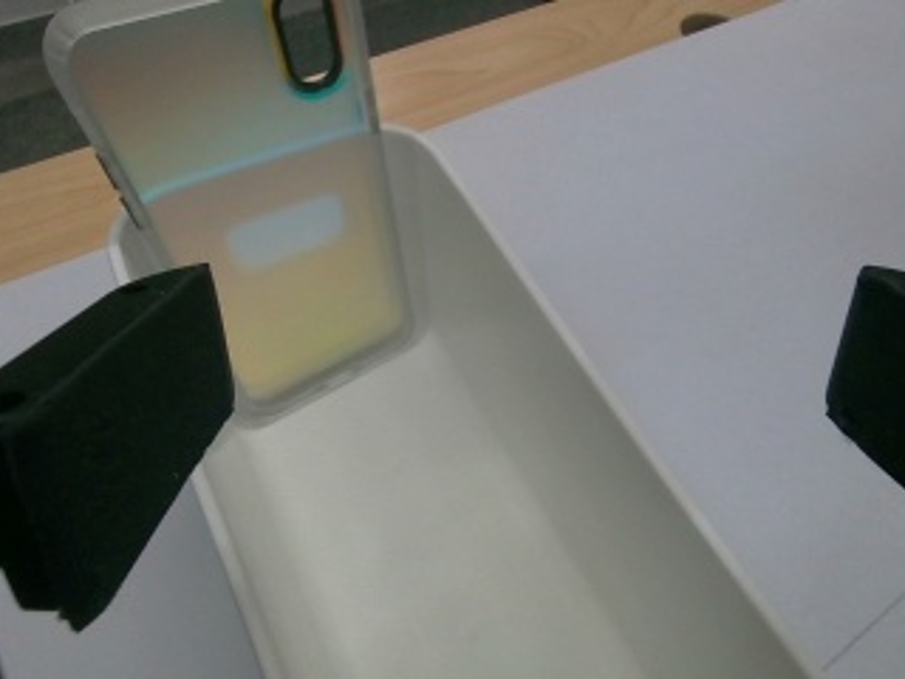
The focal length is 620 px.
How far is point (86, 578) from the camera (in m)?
0.062
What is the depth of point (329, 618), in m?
0.203
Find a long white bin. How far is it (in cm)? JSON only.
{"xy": [462, 538], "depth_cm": 21.9}
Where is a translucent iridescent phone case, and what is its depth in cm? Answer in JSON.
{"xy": [216, 91], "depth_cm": 15.9}
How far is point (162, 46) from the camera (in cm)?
14.4
